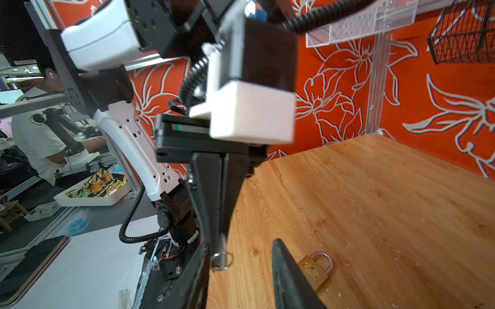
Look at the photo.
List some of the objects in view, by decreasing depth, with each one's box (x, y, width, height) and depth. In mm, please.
- white plastic tray: [54, 176, 77, 31], 672 mm
- brass padlock: [298, 251, 35, 40], 307 mm

